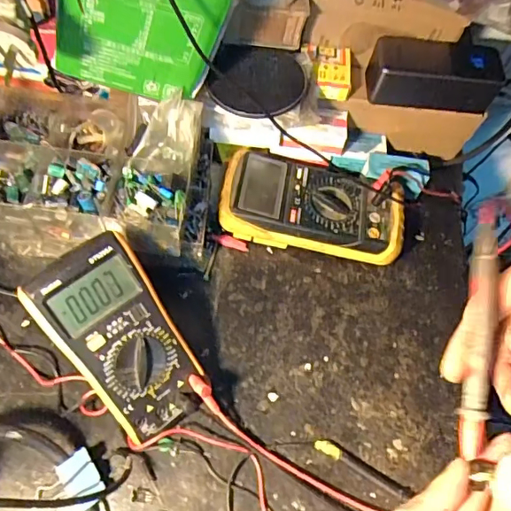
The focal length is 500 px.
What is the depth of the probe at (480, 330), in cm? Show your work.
Edge pixels: (490, 201), (472, 459)
True span ≈ 14.4 cm
Span in pixels = √((490 - 472)² + (459 - 201)²) = 259 px
Depth = focal length × true span / span in pixels = 500 × 14.4 / 259 = 27.8 cm
